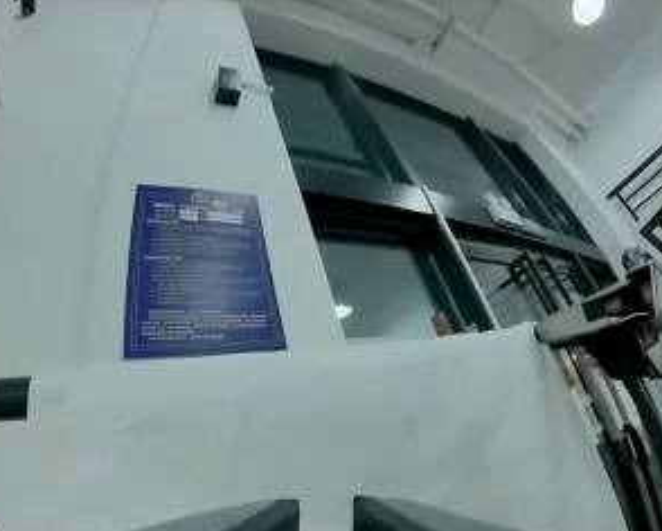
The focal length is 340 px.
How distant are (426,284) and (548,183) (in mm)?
3129

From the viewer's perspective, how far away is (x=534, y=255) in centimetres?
222.2

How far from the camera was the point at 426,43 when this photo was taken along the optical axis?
126.64 inches

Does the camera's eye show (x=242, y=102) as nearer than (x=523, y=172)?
Yes

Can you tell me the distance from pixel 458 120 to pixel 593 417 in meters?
3.317

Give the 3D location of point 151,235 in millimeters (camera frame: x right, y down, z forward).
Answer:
(-379, -74, 685)

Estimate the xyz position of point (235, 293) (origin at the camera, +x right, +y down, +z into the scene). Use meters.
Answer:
(-0.194, 0.054, 0.676)

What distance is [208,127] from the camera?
40.65 inches

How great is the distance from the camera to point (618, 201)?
154.35 inches

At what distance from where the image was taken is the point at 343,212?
1582mm

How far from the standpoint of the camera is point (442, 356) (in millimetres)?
254

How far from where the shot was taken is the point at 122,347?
1.690 feet

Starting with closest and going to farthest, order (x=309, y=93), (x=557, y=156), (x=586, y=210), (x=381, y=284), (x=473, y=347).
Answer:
(x=473, y=347)
(x=381, y=284)
(x=309, y=93)
(x=586, y=210)
(x=557, y=156)

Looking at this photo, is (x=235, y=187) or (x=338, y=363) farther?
(x=235, y=187)

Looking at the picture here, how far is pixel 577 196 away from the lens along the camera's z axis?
3.431 meters

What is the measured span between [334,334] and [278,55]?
111.59 inches

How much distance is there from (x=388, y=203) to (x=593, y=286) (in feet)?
6.760

